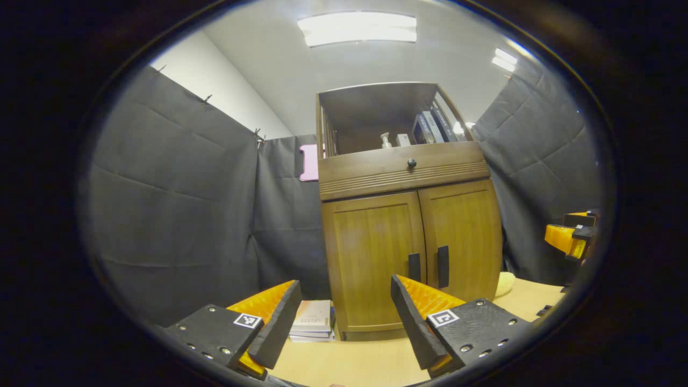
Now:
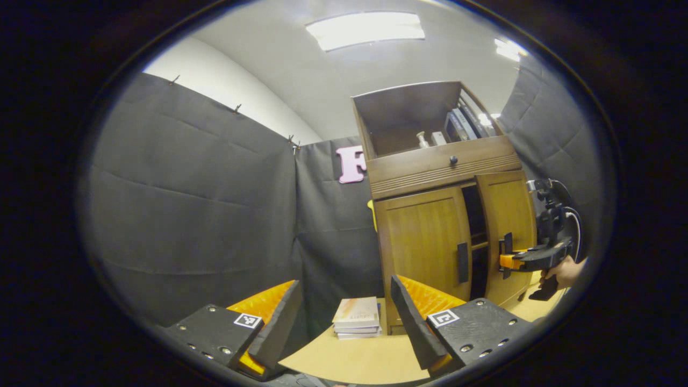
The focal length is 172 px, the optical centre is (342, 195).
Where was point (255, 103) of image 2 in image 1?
[227, 94]
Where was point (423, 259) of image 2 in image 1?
[371, 265]
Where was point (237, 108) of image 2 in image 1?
[207, 99]
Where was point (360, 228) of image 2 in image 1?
[317, 229]
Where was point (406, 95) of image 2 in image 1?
[375, 96]
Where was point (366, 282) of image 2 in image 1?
[321, 283]
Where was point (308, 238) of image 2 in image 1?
[264, 236]
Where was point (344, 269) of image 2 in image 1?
[299, 268]
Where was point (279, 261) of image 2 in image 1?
[233, 258]
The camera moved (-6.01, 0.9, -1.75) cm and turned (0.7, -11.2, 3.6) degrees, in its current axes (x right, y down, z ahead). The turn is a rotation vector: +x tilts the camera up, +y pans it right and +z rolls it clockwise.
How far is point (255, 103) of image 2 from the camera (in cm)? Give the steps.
In image 1: (227, 94)
Lens distortion: too large to triangulate
Depth: about 147.4 cm
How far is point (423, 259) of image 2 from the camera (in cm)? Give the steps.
In image 1: (371, 265)
Lens distortion: too large to triangulate
Depth: about 47.5 cm
